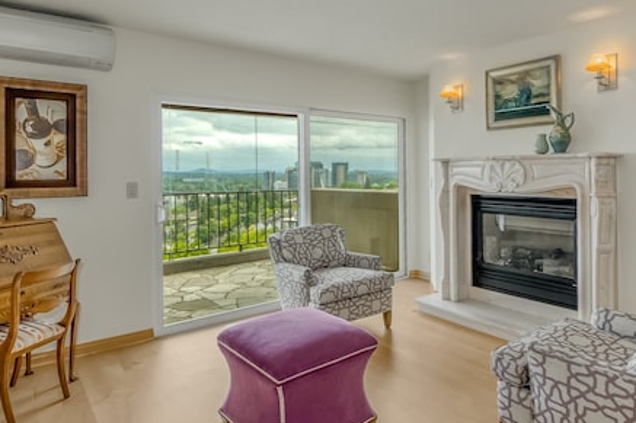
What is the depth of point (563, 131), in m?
3.420
